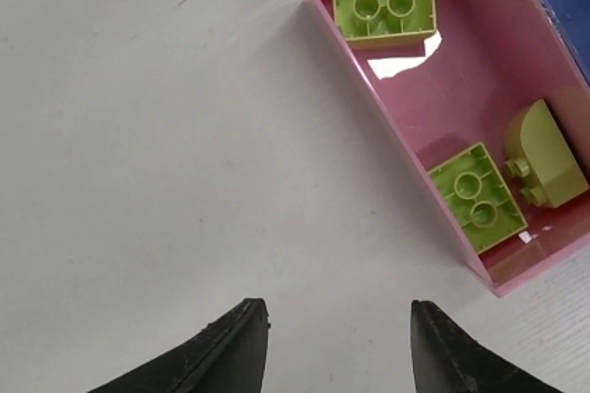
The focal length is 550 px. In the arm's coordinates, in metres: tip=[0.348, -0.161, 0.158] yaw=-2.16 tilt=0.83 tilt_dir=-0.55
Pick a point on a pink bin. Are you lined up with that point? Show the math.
Pink bin: at (449, 94)
Spot straight below the gripper: (355, 266)
Offset right in the image ≈ 0.050 m
Offset up in the image ≈ 0.090 m
Image right, in the arm's axes = (cos(yaw), sin(yaw)) = (cos(-2.16), sin(-2.16)) = (-0.556, -0.831)
Image up, in the arm's axes = (-sin(yaw), cos(yaw)) = (0.831, -0.556)
Move = offset right * image right + offset up * image up = 0.050 * (-0.556, -0.831) + 0.090 * (0.831, -0.556) = (0.047, -0.092) m
New position = tip + move = (0.348, -0.161) + (0.047, -0.092) = (0.395, -0.253) m
Distance to move = sqrt(0.047^2 + (-0.092)^2) = 0.103 m
Lined up (within 0.02 m)? 0.103 >= 0.02, so no
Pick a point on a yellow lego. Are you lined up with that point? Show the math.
Yellow lego: at (541, 160)
Spot straight below the gripper: (355, 266)
Offset right in the image ≈ 0.088 m
Offset up in the image ≈ 0.053 m
Image right, in the arm's axes = (cos(yaw), sin(yaw)) = (cos(-2.16), sin(-2.16)) = (-0.556, -0.831)
Image up, in the arm's axes = (-sin(yaw), cos(yaw)) = (0.831, -0.556)
Move = offset right * image right + offset up * image up = 0.088 * (-0.556, -0.831) + 0.053 * (0.831, -0.556) = (-0.005, -0.103) m
New position = tip + move = (0.348, -0.161) + (-0.005, -0.103) = (0.343, -0.264) m
Distance to move = sqrt((-0.005)^2 + (-0.103)^2) = 0.103 m
Lined up (within 0.02 m)? 0.103 >= 0.02, so no
